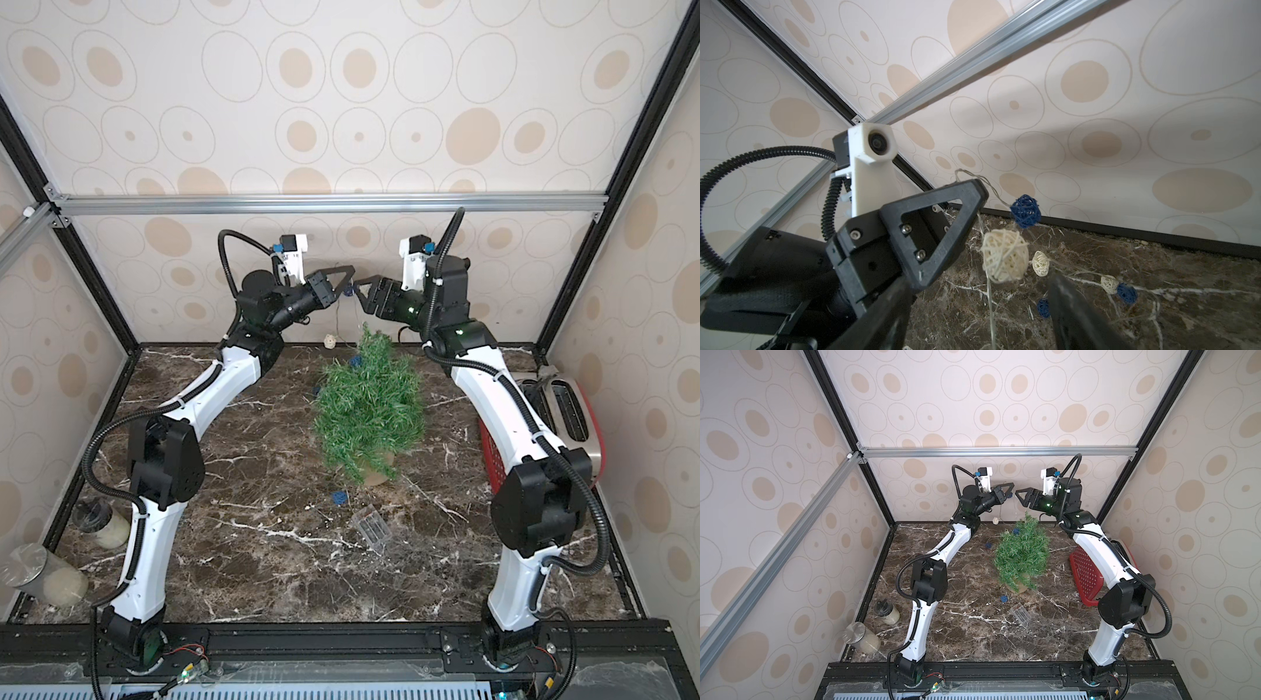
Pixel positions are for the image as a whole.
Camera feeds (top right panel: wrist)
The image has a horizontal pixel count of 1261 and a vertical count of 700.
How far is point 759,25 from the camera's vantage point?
49.8cm

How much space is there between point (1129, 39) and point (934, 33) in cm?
26.2

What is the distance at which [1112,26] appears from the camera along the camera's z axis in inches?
8.29

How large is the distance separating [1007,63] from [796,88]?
635 millimetres

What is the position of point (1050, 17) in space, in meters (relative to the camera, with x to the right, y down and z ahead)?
(0.073, -0.149, 0.200)

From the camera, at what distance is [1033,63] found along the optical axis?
0.277 meters

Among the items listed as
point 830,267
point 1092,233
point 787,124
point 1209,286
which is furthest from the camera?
point 787,124

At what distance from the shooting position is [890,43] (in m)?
0.364

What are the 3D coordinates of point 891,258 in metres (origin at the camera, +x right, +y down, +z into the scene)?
(-0.066, 0.059, 0.147)

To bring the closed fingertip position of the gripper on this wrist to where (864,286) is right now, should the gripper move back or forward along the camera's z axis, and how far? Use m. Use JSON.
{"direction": "forward", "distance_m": 0.032}

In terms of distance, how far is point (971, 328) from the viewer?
464 mm

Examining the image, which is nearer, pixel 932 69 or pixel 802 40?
pixel 932 69

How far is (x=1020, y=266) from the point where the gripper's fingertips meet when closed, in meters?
0.030

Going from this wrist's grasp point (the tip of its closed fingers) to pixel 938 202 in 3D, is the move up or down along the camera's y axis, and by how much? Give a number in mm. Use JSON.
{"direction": "up", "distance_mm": 31}

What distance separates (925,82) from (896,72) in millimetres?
113

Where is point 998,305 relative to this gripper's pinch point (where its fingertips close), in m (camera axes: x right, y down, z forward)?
(0.046, 0.237, 0.367)

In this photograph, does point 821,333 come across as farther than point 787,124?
No

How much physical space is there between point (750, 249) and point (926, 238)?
0.133 m

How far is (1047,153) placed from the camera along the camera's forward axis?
39.9 cm

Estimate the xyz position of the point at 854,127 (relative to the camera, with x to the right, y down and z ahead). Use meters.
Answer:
(-0.105, -0.036, 0.165)

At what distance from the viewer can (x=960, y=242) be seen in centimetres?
14.6

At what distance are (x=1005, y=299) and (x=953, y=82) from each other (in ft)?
1.476

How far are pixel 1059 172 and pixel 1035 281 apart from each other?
239 millimetres

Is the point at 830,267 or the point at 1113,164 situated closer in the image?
the point at 830,267

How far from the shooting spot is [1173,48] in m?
0.202

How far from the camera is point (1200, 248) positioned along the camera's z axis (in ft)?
1.129

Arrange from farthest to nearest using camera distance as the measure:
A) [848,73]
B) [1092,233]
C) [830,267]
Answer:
[848,73] → [1092,233] → [830,267]
